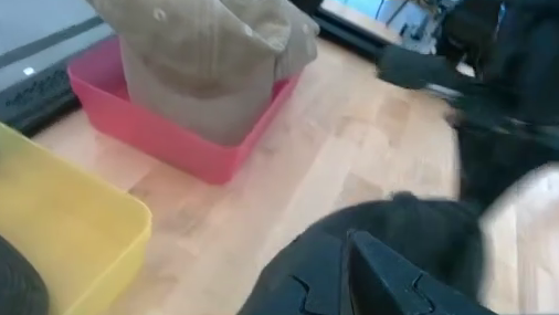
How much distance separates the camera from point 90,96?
14.41 inches

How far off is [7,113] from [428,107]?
1.862ft

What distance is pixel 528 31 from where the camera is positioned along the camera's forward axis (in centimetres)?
18.2

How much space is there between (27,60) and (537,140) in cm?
195.9

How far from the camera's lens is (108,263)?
30.9 cm

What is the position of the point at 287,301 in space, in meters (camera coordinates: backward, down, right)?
(-0.063, 0.026, 0.002)

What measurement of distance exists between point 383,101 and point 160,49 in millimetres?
378

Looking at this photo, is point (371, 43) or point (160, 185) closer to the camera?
point (160, 185)

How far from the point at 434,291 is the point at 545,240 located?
518mm

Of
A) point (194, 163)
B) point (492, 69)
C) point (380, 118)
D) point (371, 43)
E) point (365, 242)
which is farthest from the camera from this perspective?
point (371, 43)

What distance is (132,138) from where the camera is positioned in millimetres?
387

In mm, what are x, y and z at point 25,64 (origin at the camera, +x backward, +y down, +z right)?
(-1632, -394, -1080)

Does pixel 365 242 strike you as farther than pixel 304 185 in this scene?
No

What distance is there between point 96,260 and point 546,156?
0.340 metres

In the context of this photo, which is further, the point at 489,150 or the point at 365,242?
the point at 489,150

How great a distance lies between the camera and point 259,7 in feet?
1.171

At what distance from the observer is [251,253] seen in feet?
1.137

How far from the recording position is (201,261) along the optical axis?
33.1 cm

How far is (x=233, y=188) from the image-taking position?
0.395 metres

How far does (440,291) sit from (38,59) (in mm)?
1997

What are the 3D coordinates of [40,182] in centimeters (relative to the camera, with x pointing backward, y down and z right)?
(-32.7, 2.3, -20.9)

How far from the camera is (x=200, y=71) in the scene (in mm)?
331

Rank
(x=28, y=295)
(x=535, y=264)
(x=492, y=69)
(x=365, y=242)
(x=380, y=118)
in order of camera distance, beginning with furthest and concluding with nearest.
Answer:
(x=380, y=118), (x=535, y=264), (x=28, y=295), (x=492, y=69), (x=365, y=242)
